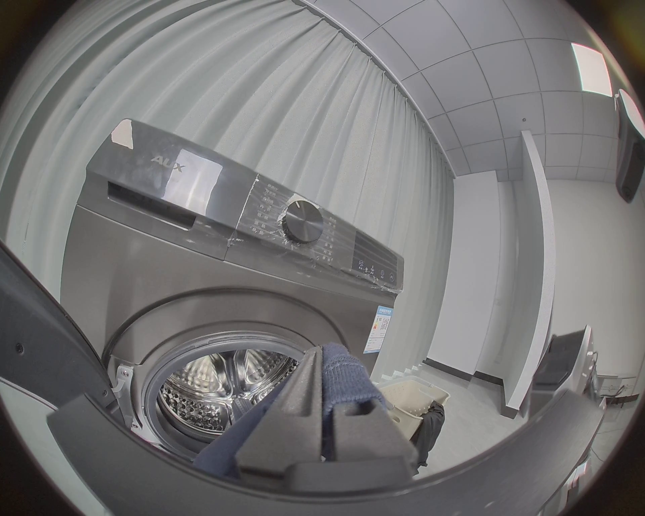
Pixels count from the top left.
1. What is the true 3D distance from the point at (x=434, y=181) to the point at (x=442, y=164)? I need it in cm.
Approx. 68 centimeters
2. Tell me how far into the scene the point at (x=190, y=124) sits, measured from the camera. I need it in cm.
Approx. 50 centimeters
3. what's the gap in depth from the point at (x=285, y=168) to the point at (x=411, y=353)
I need it in cm.
Approx. 86 centimeters
